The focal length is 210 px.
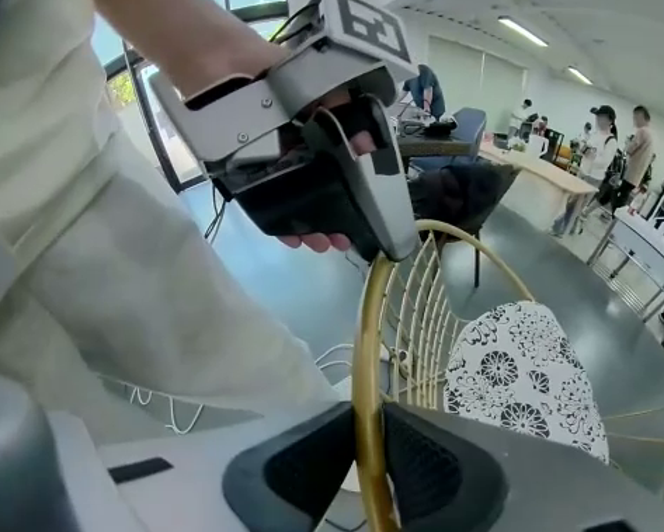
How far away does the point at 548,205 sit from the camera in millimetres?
1301

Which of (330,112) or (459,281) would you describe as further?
(459,281)

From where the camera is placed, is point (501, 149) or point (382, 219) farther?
point (501, 149)

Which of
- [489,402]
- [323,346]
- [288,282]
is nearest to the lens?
[489,402]

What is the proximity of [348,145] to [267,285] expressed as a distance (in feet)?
4.374

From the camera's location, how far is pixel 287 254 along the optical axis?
1.580 m

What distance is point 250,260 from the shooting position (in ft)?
5.382

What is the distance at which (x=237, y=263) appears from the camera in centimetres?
165.3

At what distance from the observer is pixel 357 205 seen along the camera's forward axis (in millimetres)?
137

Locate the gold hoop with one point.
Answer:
(369, 351)

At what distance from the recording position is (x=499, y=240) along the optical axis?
4.326 feet

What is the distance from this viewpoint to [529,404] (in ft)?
0.728

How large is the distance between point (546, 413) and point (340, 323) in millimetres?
879

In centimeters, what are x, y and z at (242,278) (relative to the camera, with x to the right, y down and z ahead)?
(-63.8, 7.9, 149.0)

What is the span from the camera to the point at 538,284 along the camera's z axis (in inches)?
37.03

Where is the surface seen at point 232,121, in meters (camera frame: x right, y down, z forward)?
(-0.050, -0.071, 0.095)

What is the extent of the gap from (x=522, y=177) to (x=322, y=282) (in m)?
2.032

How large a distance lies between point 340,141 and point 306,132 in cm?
2.8
